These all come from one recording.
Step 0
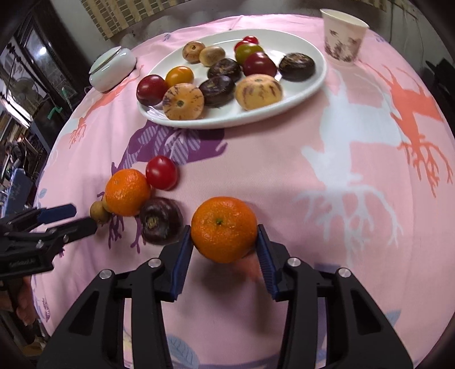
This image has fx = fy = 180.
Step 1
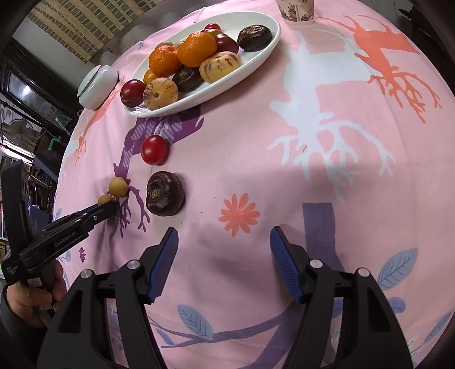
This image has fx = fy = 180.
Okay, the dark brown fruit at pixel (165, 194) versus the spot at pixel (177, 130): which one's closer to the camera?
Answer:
The dark brown fruit at pixel (165, 194)
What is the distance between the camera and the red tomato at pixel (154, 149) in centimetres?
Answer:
Roughly 16.8 cm
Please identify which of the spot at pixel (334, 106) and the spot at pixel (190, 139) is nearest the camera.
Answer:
The spot at pixel (334, 106)
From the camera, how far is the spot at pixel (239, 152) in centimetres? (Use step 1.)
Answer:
Roughly 15.1 cm
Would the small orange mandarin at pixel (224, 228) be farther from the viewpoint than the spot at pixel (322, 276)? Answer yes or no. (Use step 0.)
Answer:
Yes
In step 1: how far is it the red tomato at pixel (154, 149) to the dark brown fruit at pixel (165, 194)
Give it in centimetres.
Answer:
Roughly 5.3 cm
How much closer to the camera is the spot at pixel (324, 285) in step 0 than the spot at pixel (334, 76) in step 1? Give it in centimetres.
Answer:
6.4 cm
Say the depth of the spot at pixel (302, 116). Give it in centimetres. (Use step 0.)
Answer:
Roughly 15.6 cm
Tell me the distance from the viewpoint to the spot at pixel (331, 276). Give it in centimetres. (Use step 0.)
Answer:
Roughly 6.6 cm
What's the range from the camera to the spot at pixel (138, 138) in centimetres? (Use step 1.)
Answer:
Roughly 21.5 cm
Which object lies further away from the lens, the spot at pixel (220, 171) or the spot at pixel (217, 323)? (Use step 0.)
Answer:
The spot at pixel (220, 171)
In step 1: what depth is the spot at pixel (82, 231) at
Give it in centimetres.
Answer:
Roughly 12.8 cm
